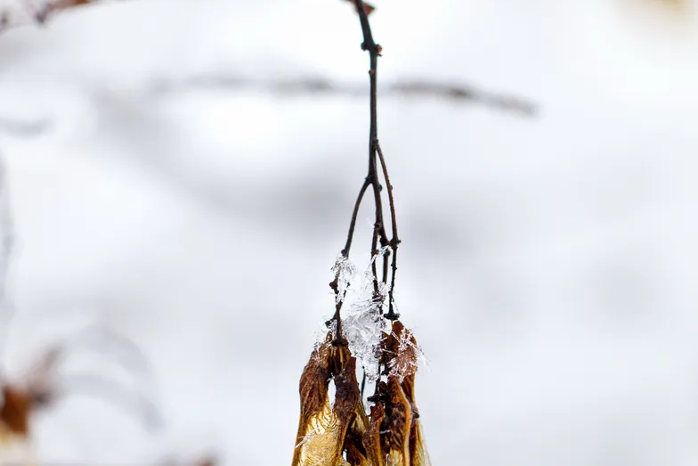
the golden samara wing seen at (x=397, y=459) z distance from camera = 145 mm
measured distance the golden samara wing seen at (x=397, y=459) to the thin dark twig seen at (x=371, y=142) = 41 mm
